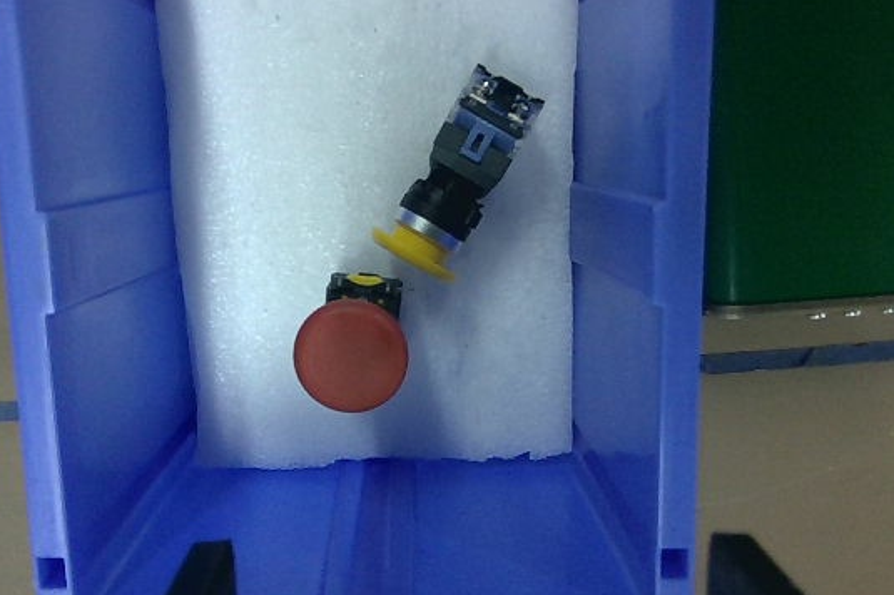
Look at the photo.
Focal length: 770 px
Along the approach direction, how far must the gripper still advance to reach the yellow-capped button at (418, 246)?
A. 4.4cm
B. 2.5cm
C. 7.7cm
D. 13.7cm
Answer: D
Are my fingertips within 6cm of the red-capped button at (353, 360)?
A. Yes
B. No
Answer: B
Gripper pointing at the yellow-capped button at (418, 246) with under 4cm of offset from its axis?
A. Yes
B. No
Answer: B
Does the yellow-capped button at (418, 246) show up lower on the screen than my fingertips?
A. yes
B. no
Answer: B
